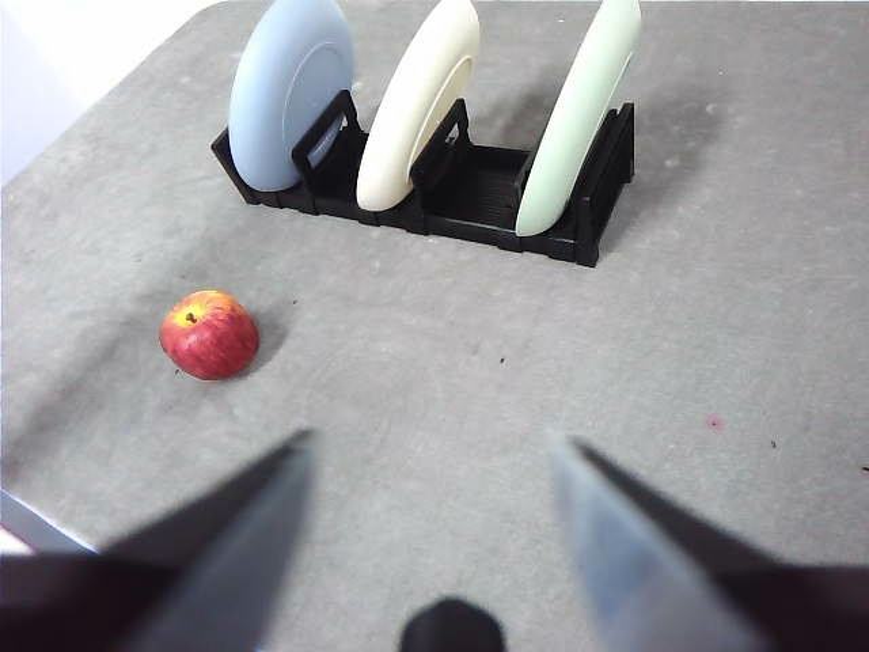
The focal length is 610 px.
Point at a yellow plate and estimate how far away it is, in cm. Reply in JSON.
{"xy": [422, 102], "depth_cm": 46.0}
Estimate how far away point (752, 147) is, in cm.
55.2
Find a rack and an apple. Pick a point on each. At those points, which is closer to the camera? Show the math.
Rack: at (448, 190), depth ~ 60.9 cm
Apple: at (211, 336), depth ~ 49.9 cm
Comparison: 49.9 < 60.9
Closer to the camera: apple
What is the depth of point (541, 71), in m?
0.698
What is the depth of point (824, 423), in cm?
39.9
